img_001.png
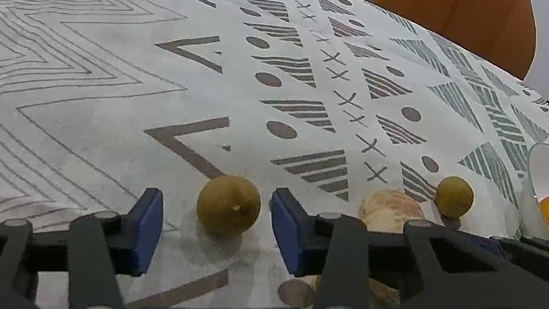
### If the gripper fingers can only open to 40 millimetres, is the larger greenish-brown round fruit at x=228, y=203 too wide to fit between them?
no

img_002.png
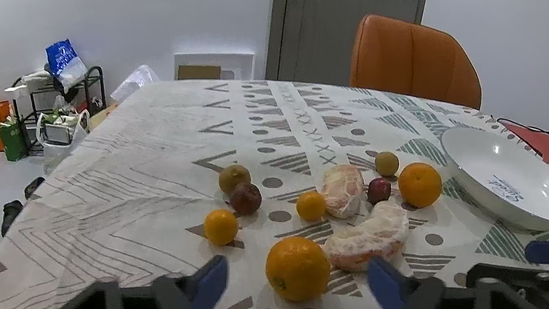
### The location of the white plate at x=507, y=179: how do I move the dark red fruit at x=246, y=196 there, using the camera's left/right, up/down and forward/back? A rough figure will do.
right 326 millimetres; up 18 millimetres; forward 118 millimetres

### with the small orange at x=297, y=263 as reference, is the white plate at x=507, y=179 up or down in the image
up

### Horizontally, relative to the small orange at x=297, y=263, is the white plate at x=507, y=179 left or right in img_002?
right

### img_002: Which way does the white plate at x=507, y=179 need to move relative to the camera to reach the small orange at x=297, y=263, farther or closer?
closer

